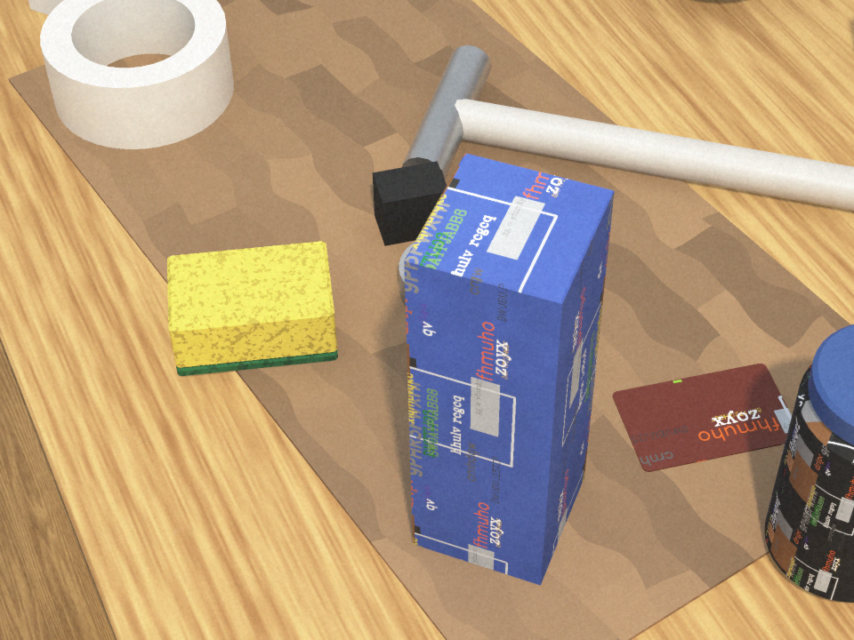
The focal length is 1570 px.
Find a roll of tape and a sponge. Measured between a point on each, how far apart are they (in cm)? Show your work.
Roll of tape: pixel (140, 92), depth ~ 93.0 cm
Sponge: pixel (251, 308), depth ~ 81.7 cm
Difference in the image plane ~ 15.1 cm
Depth difference = 93.0 - 81.7 = 11.3 cm
Distance = sqrt(difference in the image plane**2 + depth difference**2) = sqrt(15.1**2 + 11.3**2) = 18.9 cm
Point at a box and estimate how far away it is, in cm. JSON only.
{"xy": [503, 361], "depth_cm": 63.8}
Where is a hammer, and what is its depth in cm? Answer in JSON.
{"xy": [610, 143], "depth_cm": 92.7}
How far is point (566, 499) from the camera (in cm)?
74.8
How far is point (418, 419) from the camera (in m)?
0.688
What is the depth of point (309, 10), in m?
1.056
